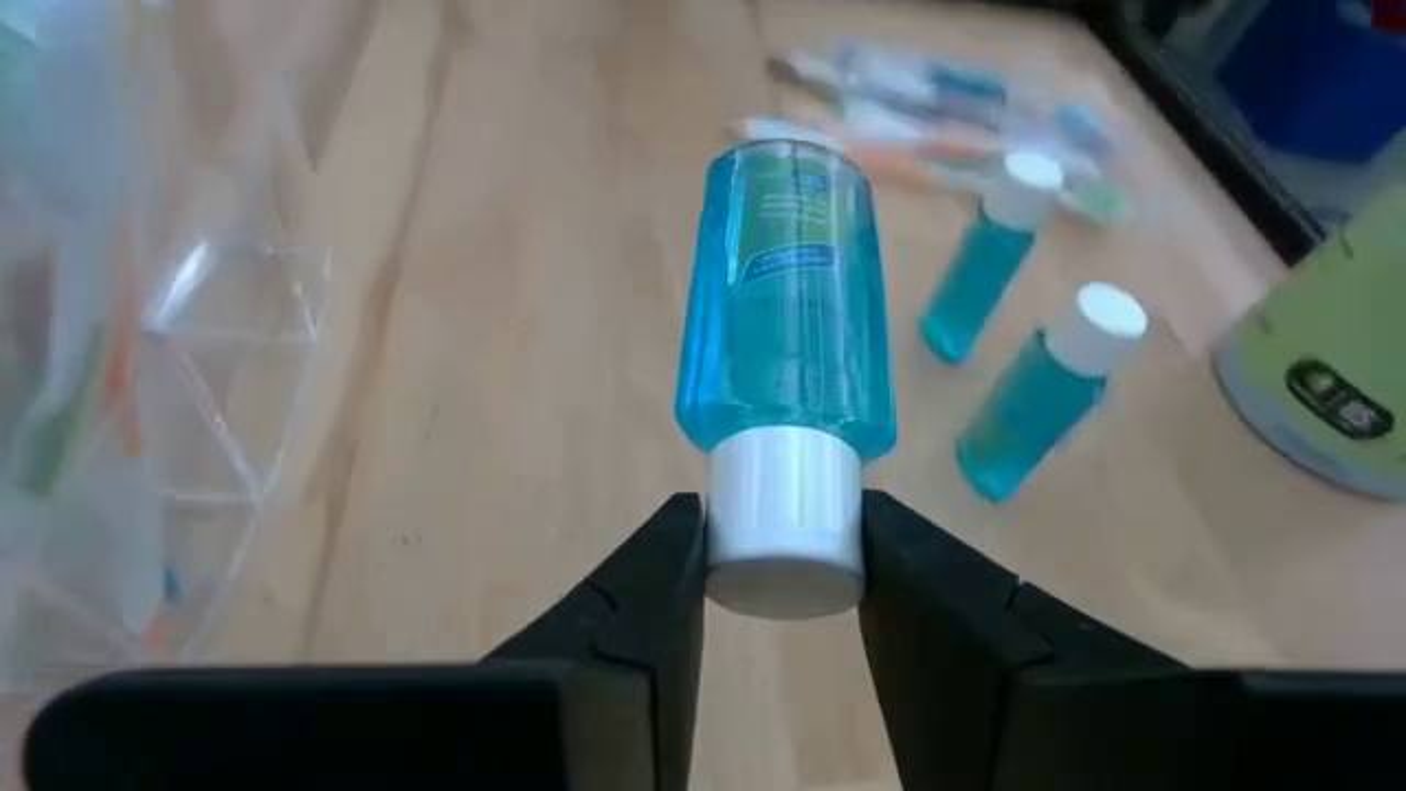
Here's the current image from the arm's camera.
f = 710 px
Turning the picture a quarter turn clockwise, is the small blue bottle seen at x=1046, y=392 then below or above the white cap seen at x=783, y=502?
below

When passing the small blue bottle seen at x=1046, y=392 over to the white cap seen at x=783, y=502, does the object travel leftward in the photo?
yes

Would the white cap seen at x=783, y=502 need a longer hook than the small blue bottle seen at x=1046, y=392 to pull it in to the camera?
no

